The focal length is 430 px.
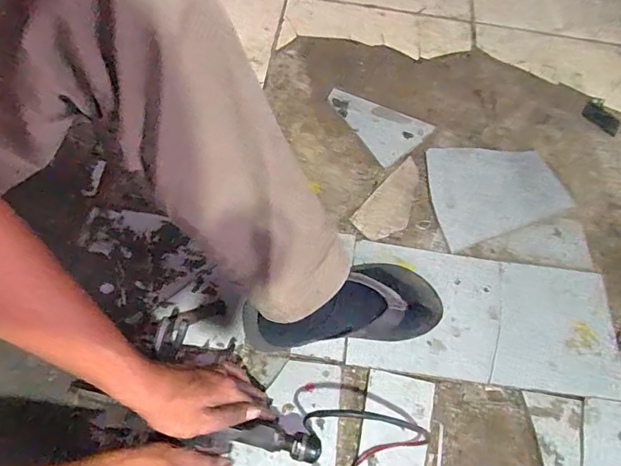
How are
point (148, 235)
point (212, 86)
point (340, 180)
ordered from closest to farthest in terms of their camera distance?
point (212, 86), point (148, 235), point (340, 180)

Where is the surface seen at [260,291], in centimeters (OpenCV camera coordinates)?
(-5.4, 6.3, 46.0)

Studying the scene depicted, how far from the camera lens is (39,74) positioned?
0.243 metres

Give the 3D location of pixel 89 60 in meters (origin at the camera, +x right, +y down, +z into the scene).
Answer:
(-0.130, -0.101, 0.250)

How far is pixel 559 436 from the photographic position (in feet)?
1.799

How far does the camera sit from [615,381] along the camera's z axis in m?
0.575

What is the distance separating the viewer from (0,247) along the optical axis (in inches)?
11.27

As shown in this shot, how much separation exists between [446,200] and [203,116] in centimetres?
48.6

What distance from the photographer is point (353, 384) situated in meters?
0.571

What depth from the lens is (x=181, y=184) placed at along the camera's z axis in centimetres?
34.3

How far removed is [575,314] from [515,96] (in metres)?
0.407

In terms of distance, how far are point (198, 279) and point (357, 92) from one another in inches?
17.52

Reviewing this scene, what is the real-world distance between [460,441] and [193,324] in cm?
38.8

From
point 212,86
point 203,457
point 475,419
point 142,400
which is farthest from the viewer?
point 475,419

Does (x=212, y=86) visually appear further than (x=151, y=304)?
No

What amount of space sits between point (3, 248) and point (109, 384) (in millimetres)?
152

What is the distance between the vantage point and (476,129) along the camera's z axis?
756 millimetres

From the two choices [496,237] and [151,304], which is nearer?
[151,304]

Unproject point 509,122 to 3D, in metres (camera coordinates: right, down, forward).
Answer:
(0.354, -0.196, 0.759)

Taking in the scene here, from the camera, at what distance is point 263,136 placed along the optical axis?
0.344 meters

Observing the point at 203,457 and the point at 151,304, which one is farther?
the point at 151,304

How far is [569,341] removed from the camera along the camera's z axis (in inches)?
23.61

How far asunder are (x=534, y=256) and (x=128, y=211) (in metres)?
0.626
